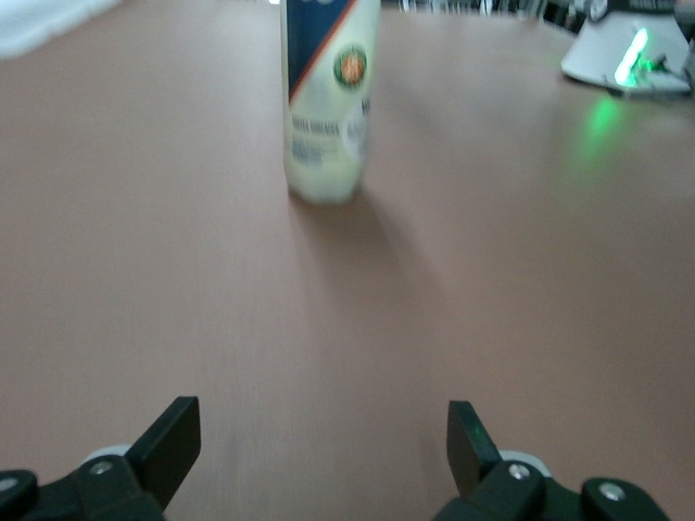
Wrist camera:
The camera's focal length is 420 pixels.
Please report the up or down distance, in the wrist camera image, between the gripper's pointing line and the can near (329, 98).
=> up by 17.5 cm
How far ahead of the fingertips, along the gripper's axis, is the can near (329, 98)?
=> approx. 17.2 cm
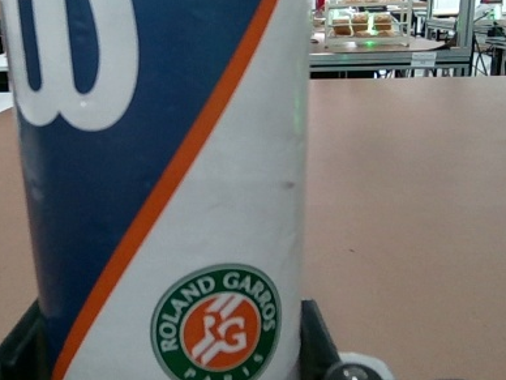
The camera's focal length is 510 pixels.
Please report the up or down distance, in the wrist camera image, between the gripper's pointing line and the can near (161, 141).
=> up by 6.9 cm
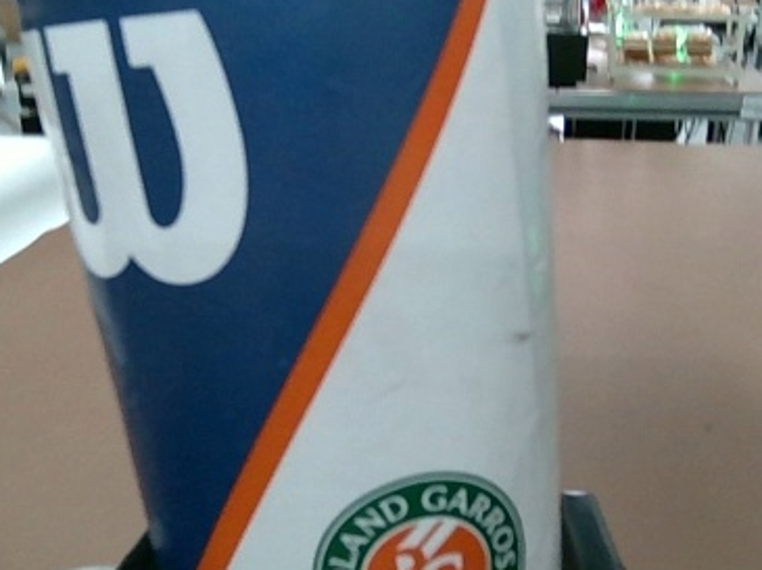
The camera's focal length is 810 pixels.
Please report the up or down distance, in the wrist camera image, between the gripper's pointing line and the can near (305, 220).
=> up by 7.2 cm
